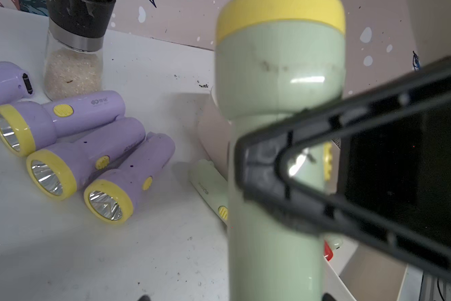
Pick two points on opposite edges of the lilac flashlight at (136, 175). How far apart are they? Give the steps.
Physical span ≈ 12.1 cm
Edges: (94, 214), (173, 141)
Apparent span = √((173 − 94)² + (214 − 141)²) = 108 px
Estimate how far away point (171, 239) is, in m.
0.257
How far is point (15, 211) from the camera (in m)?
0.199
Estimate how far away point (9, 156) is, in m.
0.222
